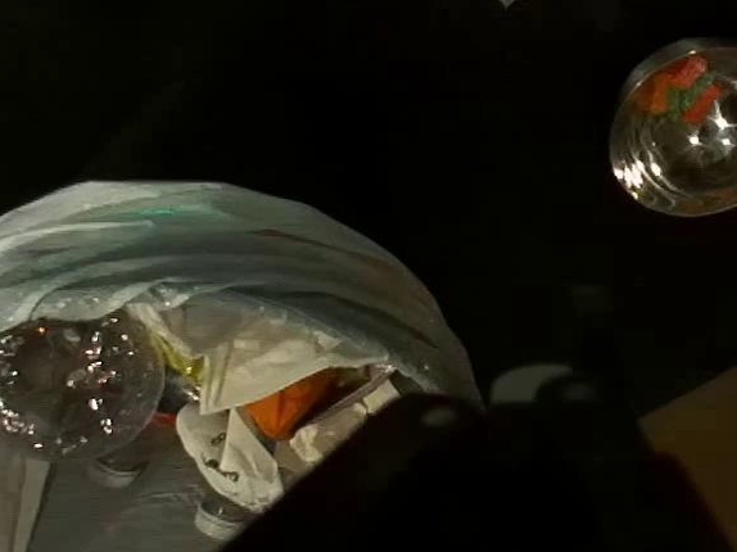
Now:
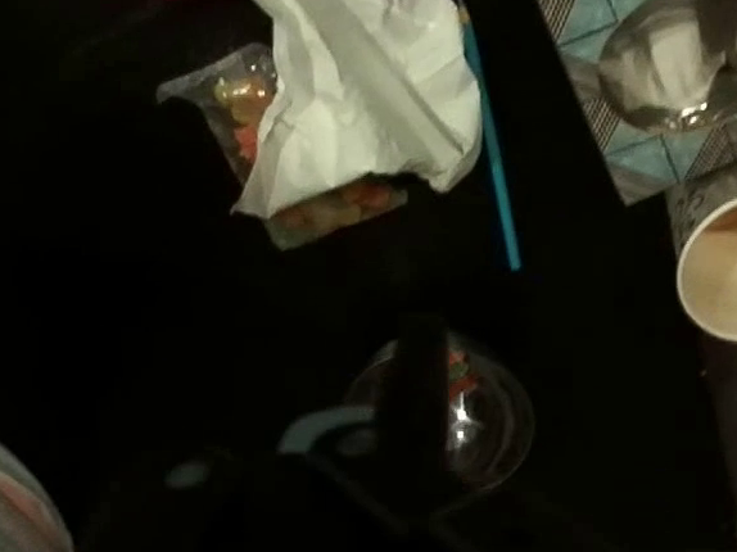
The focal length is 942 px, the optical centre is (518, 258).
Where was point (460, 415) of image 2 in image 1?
[720, 123]
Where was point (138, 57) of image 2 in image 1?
out of view
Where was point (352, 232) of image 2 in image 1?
out of view
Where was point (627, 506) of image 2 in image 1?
out of view
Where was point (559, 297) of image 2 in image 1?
out of view
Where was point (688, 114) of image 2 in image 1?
out of view
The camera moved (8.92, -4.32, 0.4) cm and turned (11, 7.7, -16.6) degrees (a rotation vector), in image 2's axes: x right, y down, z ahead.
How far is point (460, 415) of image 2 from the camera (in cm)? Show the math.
In image 1: (720, 123)
Lens distortion: small
With the camera's turn undone = (720, 123) rotated by (-11, -7.7, 16.6) degrees = (595, 347)
Parallax in x = 595 - 460 = 135 px
Pixels from centre = 595 - 518 = 77 px
Depth = (focal length · move right - pixels from centre · move ahead) / parallax = (942 · 8.92 - 77 · 0.4) / 135 = (8402.64 - 30.8) / 135 = 8371.84 / 135 = 62.0 cm
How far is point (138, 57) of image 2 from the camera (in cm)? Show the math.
In image 1: out of view, so can't triangulate
Depth ≈ 52.3 cm
